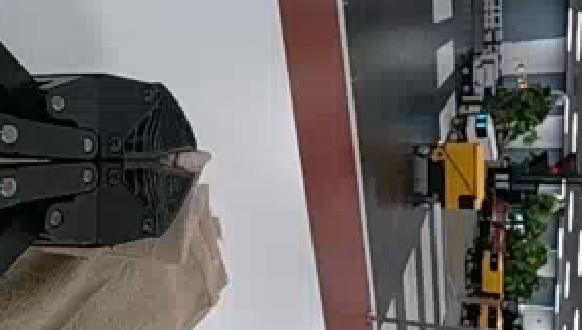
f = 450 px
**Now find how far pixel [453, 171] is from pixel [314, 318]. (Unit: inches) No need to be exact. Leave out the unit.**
174

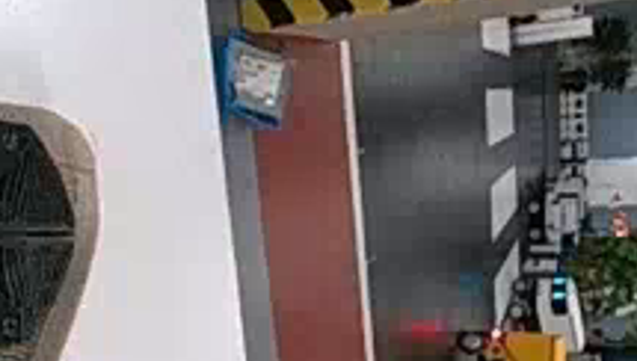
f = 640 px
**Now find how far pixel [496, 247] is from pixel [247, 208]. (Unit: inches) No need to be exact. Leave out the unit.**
201

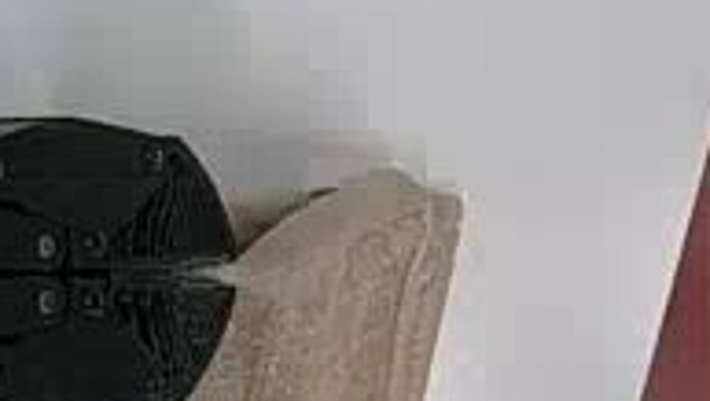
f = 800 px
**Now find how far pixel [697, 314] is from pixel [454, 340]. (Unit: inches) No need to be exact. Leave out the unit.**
87

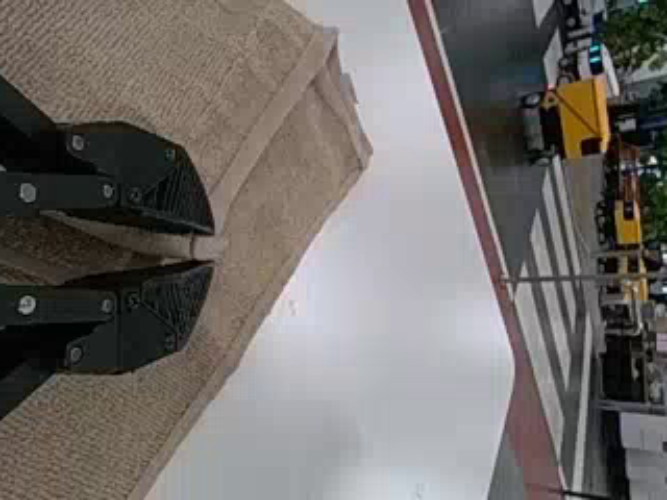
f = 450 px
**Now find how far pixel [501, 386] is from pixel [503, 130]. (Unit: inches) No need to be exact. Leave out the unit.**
144

